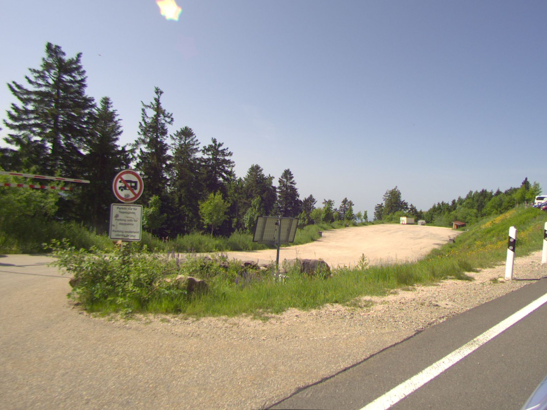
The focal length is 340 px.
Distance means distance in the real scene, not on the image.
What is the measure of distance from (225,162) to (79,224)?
31.6 meters

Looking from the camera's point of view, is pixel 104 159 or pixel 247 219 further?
pixel 104 159

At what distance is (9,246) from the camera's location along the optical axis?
1377 cm

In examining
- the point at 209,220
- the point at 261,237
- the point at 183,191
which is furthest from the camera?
the point at 183,191

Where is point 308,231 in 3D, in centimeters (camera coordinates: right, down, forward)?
(592, 429, 5668)

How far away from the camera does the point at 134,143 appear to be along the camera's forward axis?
50770mm

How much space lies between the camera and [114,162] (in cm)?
4059

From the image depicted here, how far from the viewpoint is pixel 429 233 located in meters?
76.1

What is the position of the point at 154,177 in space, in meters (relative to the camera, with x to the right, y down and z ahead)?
(-17.35, -3.89, 50.63)

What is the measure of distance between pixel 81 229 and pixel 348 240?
124ft

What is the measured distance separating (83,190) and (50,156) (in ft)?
17.1

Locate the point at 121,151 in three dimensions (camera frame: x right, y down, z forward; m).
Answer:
(-18.30, -6.20, 41.93)

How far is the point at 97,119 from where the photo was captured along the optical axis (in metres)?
43.2

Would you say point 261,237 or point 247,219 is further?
point 247,219

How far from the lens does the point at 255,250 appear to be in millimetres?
31963

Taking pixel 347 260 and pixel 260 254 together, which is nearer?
pixel 260 254

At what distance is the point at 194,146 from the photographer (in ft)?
216

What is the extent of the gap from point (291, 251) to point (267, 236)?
22133mm

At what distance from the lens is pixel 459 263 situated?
8320mm

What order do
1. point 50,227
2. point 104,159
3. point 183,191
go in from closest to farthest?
point 50,227 < point 104,159 < point 183,191

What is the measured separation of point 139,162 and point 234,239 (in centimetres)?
2407

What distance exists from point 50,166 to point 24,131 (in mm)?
5423

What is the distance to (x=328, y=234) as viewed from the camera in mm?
63756
